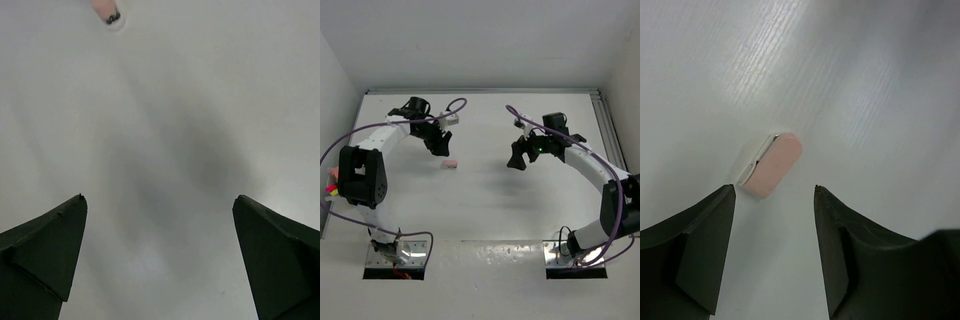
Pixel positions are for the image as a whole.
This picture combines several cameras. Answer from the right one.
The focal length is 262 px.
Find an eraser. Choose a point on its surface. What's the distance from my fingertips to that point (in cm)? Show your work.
Where the fingertips would meet: pixel (771, 192), depth ≈ 14.9 cm
Eraser: pixel (771, 164), depth ≈ 24.9 cm
Ahead = object depth − fingertip depth = 24.9 − 14.9 = 10.0 cm
Right of the fingertips ≈ -0.5 cm
Down from the fingertips ≈ -1.5 cm
Straight-line distance = √(ahead² + right² + down²) = √(10.0² + (-0.5)² + (-1.5)²) = 10.1 cm
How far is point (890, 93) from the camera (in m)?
0.263
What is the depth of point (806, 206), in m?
0.265
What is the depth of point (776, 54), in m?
0.235
